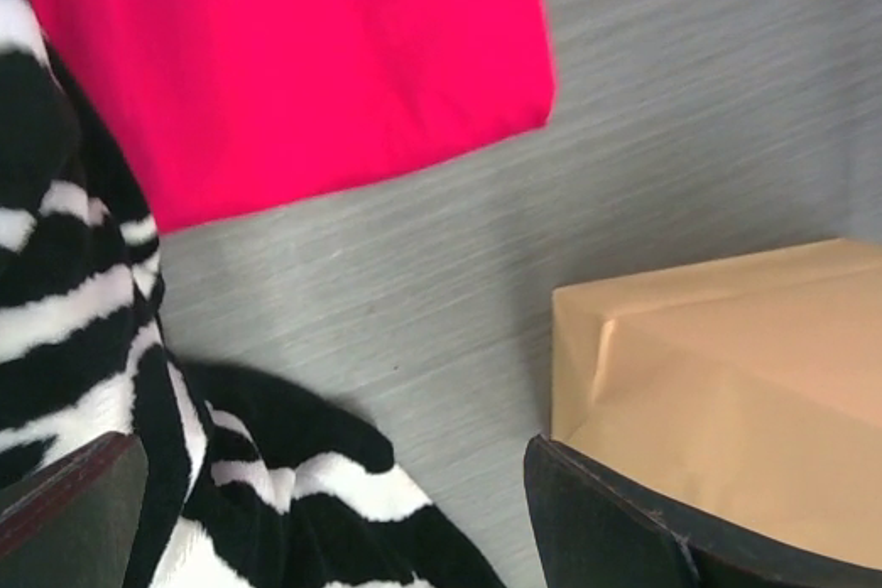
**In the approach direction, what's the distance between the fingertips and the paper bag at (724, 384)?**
8.2 cm

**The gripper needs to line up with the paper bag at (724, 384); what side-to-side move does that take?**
15.7 cm to the right

